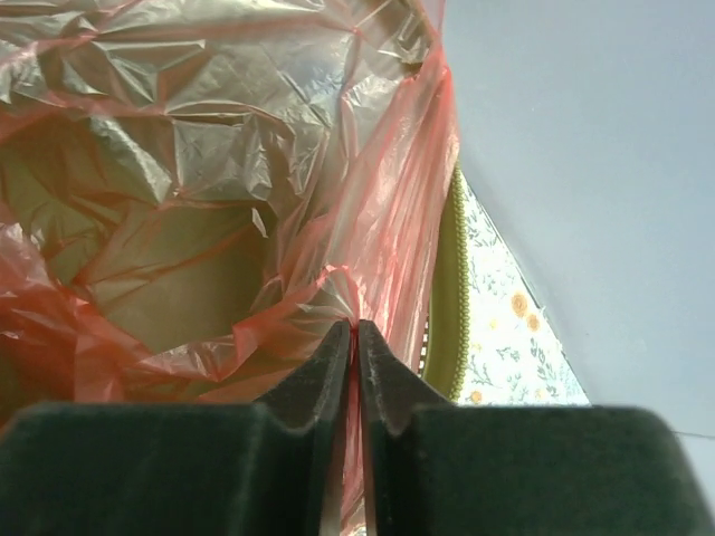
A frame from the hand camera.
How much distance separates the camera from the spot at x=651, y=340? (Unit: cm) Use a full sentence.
Measured from the camera, the spot at x=651, y=340 is 60.9 cm away.
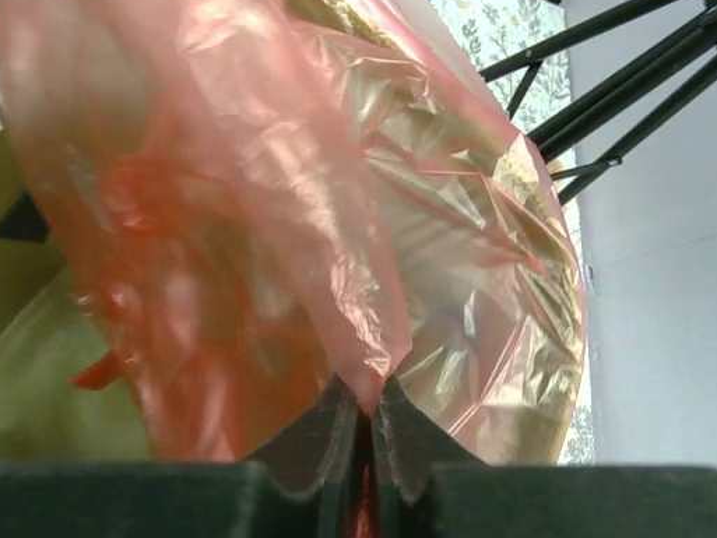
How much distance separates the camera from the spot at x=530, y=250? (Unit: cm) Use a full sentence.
Measured from the camera, the spot at x=530, y=250 is 19.3 cm away.
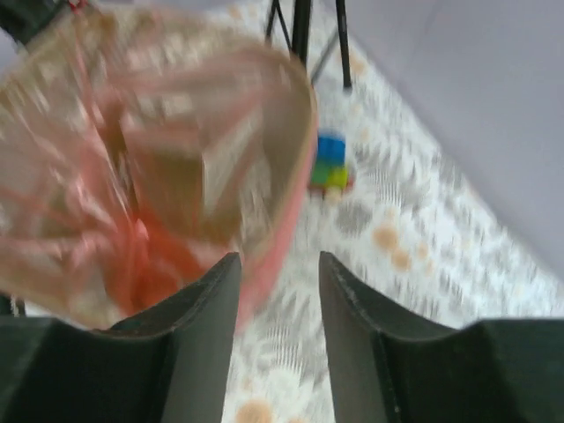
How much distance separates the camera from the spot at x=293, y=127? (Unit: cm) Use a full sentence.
Measured from the camera, the spot at x=293, y=127 is 25.0 cm away.
